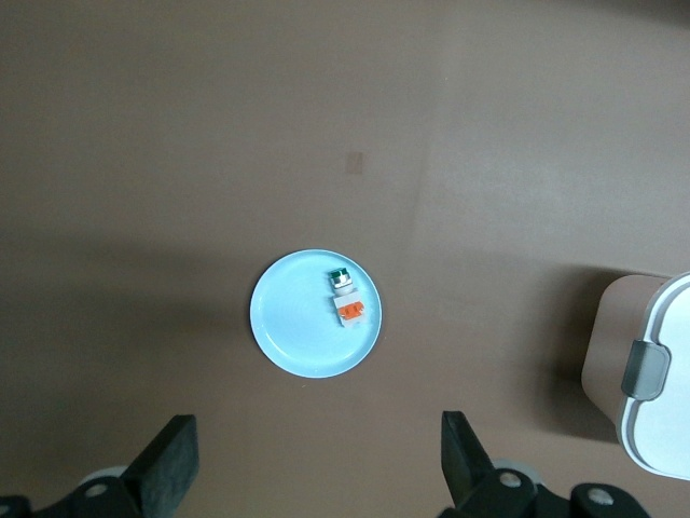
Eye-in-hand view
In the real world, how wide is the light blue plate, in cm? Approximately 18.4 centimeters.
